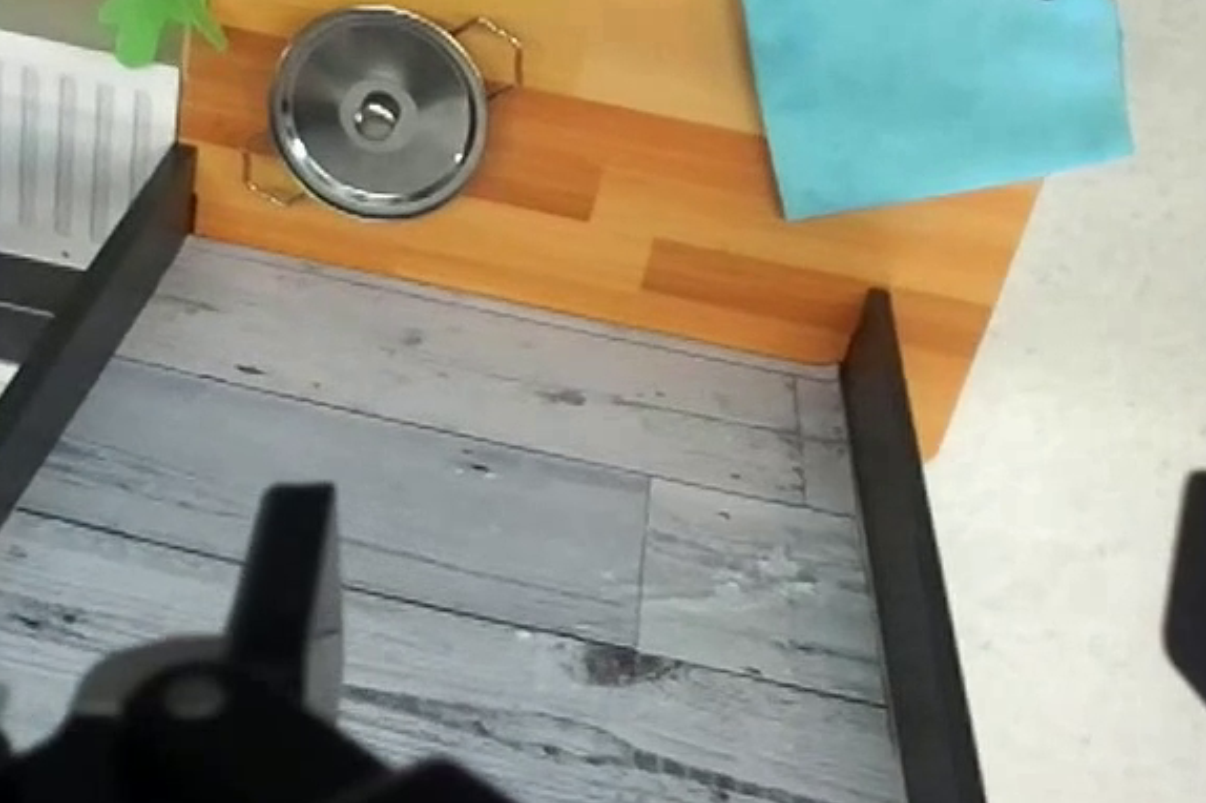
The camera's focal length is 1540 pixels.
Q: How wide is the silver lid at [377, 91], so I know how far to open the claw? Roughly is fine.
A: 99 mm.
